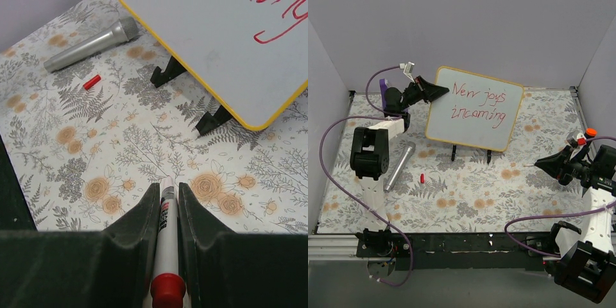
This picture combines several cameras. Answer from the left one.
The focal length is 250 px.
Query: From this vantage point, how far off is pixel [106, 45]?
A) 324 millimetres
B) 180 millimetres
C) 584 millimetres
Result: C
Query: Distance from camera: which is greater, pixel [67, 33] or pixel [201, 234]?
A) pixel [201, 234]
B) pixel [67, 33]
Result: B
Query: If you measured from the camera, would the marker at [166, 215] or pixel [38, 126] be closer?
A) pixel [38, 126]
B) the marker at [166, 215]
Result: B
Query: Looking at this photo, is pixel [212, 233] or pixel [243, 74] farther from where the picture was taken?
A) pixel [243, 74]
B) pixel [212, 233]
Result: A
